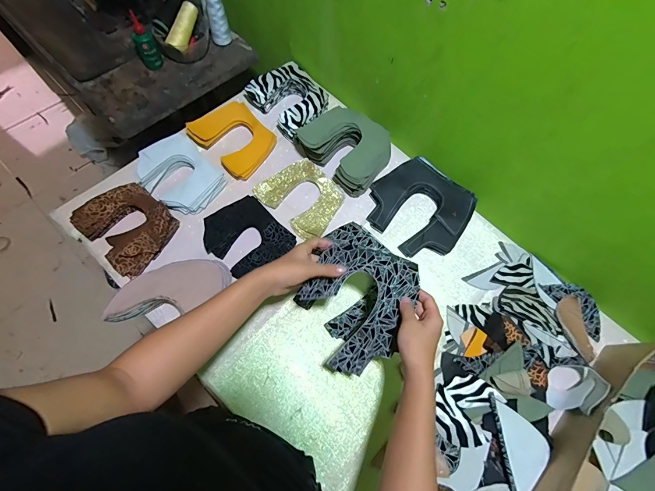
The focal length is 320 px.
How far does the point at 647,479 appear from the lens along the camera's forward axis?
474 millimetres

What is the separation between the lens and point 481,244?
65.9cm

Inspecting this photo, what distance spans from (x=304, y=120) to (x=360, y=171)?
18.7 cm

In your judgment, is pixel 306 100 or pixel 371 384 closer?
pixel 371 384

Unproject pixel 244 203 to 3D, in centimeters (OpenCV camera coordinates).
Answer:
(-15.9, -8.1, 62.4)

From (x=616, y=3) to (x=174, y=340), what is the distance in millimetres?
635

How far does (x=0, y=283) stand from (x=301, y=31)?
5.048 feet

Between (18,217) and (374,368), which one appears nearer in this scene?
(374,368)

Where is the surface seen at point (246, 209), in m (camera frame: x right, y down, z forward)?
(-0.156, -0.070, 0.627)

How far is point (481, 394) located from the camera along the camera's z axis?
53.3 centimetres

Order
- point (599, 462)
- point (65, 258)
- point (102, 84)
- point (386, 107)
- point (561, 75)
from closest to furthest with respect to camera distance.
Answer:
point (561, 75) → point (599, 462) → point (386, 107) → point (102, 84) → point (65, 258)

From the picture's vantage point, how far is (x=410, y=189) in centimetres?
67.0

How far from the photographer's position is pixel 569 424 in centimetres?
51.4

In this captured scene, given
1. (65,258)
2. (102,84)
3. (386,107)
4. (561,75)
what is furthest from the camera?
(65,258)

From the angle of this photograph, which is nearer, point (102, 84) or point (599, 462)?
point (599, 462)

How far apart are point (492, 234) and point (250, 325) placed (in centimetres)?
51.1

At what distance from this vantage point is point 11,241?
4.515ft

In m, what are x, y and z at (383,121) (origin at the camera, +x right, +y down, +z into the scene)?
(0.124, -0.272, 0.714)

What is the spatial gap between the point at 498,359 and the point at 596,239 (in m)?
0.25

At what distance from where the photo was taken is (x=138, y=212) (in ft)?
2.11

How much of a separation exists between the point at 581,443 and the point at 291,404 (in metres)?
0.42

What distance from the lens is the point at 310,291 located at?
1.610ft

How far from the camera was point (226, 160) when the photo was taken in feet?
2.17
